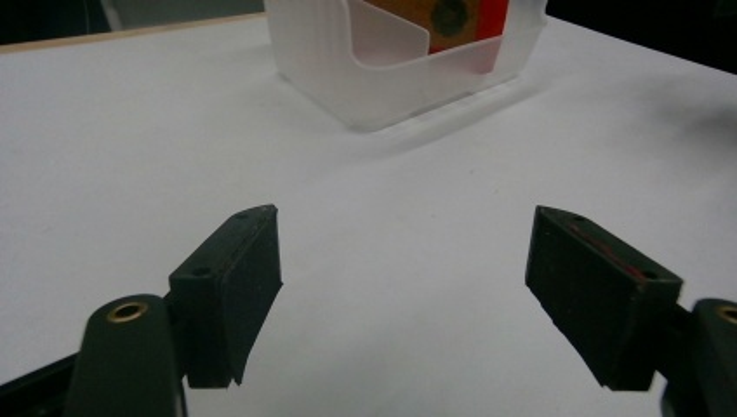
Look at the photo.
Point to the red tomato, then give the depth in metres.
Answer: Can't see any red tomato.
